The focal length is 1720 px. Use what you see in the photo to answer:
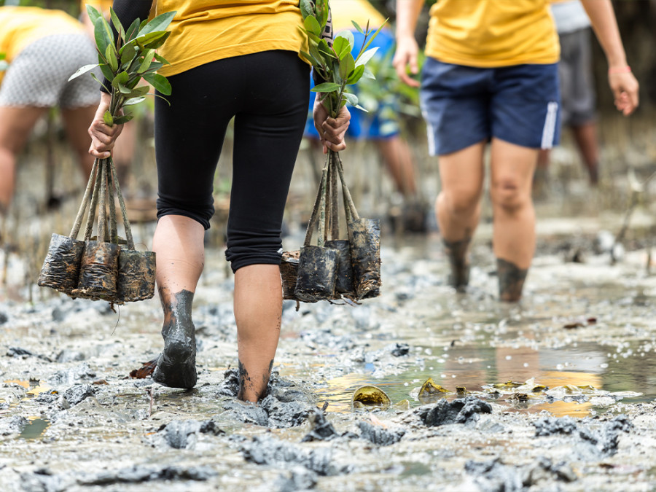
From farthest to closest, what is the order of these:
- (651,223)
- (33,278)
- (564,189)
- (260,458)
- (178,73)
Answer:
1. (564,189)
2. (651,223)
3. (33,278)
4. (178,73)
5. (260,458)

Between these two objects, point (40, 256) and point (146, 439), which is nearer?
point (146, 439)

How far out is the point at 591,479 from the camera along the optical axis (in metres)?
3.48

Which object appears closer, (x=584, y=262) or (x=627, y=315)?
(x=627, y=315)

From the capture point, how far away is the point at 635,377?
17.0 ft

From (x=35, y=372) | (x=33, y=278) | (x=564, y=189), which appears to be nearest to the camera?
(x=35, y=372)

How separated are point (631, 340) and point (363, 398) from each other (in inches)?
66.0

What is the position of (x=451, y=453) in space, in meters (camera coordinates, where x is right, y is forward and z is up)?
(0.27, 3.83, -0.46)

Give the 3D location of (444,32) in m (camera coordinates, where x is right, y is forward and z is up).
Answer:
(0.50, 7.46, 0.93)

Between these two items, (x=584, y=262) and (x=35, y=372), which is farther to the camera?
(x=584, y=262)

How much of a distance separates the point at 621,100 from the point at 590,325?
1165 millimetres

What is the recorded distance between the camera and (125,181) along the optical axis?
13.1m

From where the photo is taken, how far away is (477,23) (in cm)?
714

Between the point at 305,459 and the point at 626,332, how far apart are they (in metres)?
2.94

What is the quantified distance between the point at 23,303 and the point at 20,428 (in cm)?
393

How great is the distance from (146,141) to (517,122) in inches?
492

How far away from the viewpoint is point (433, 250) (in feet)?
37.0

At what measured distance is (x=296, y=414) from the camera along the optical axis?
4.43 m

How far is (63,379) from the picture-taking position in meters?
5.39

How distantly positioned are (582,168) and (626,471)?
1529 centimetres

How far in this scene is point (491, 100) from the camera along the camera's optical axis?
743 cm

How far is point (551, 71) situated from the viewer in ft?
23.8

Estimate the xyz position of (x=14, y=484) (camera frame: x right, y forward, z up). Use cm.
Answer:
(-63, 349, -48)
